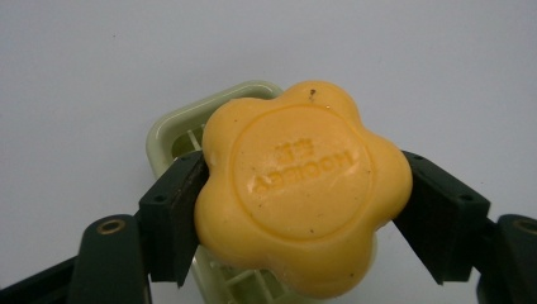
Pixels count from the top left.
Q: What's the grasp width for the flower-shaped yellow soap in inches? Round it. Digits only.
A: 2
